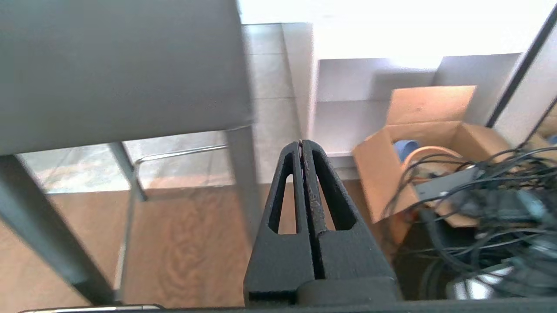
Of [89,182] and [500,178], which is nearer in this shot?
[500,178]

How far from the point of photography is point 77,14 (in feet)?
0.82

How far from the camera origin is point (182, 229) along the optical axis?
876 millimetres

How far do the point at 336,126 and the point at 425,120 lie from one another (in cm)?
30.2

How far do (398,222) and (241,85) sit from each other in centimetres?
54.5

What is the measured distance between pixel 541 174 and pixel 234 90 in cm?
63.4

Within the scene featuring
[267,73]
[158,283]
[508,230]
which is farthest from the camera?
[267,73]

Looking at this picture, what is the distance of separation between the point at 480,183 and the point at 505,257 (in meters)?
0.15

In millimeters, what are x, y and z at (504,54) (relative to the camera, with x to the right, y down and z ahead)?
(635, -293, 792)

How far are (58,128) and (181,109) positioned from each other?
0.14 meters

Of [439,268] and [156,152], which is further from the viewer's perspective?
[156,152]

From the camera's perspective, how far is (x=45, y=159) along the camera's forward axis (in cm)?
113.2

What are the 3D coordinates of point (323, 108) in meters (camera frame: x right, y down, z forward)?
(0.175, -0.203, 1.152)

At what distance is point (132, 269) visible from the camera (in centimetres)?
78.5

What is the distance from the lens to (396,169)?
74.6cm

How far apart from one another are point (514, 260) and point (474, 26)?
0.59 metres

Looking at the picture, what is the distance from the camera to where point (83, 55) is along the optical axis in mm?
272

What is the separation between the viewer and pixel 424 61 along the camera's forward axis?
1082mm

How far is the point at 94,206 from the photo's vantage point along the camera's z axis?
949 millimetres

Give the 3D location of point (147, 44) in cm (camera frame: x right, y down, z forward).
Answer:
(-13.3, -11.2, 27.7)

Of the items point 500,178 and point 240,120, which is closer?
point 240,120

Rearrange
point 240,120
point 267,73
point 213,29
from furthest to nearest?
point 267,73 > point 240,120 > point 213,29

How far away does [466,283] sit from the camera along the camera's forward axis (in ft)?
1.48
